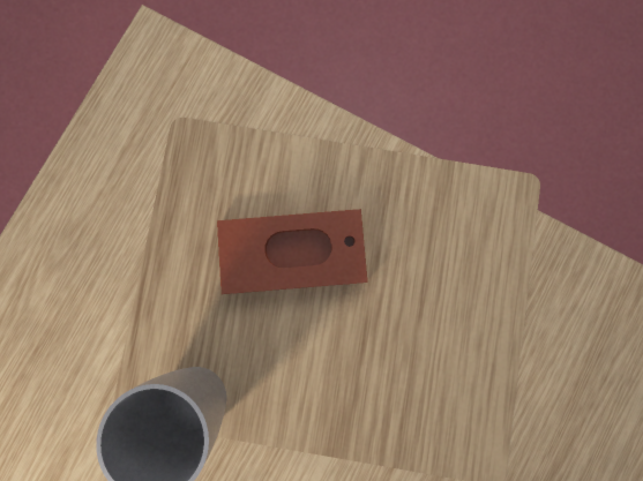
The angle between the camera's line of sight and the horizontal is 86°.
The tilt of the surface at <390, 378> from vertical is 90°.
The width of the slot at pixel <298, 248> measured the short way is 3.6 centimetres.
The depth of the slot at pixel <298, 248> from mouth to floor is 1.5 centimetres.
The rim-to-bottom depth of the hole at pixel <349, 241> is 1.3 centimetres.
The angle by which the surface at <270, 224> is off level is 0°.
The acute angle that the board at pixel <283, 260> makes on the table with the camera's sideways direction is 5°.
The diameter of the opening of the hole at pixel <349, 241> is 1.0 centimetres.
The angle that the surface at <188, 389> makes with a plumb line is 1°.
